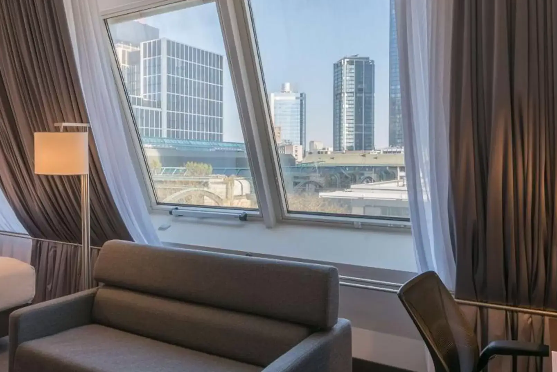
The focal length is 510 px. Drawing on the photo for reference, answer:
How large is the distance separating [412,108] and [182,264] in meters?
1.47

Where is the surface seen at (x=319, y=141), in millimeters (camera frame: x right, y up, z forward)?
(271, 322, 3787)

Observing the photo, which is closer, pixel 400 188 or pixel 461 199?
pixel 461 199

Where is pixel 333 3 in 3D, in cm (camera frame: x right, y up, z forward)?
(35, 121, 345)

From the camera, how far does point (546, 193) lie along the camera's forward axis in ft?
8.24

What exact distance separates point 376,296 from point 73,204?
2384mm

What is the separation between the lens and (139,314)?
2.83 meters

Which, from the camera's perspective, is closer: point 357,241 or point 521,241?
point 521,241

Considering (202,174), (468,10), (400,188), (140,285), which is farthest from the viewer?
(202,174)

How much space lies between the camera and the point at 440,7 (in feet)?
8.32

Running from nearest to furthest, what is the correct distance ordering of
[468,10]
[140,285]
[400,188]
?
[468,10] → [140,285] → [400,188]

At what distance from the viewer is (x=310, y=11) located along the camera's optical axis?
3.52 m

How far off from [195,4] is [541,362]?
9.88 ft

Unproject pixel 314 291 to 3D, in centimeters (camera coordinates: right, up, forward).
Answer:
(15, -49, 249)

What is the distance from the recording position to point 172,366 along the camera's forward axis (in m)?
2.39

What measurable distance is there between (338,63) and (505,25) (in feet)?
4.33

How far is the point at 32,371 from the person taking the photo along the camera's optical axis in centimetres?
242

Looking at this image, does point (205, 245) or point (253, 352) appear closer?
point (253, 352)

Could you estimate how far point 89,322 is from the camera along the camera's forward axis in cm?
297

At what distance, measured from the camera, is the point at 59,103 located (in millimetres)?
3623

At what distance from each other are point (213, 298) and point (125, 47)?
251 cm

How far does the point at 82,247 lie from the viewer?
3734mm

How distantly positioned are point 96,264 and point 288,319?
134cm
